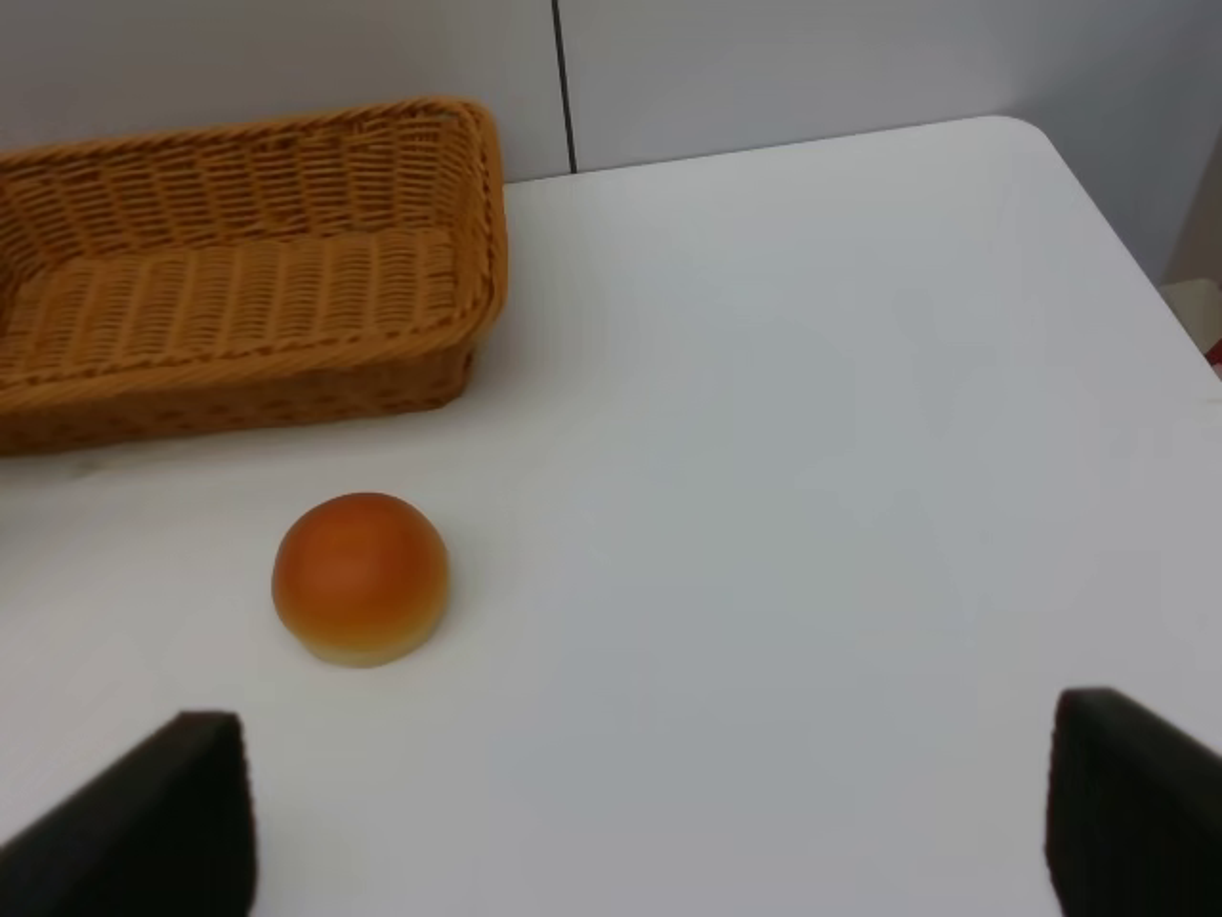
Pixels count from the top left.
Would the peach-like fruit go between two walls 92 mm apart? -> yes
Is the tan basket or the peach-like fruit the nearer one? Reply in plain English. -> The peach-like fruit is the nearer one.
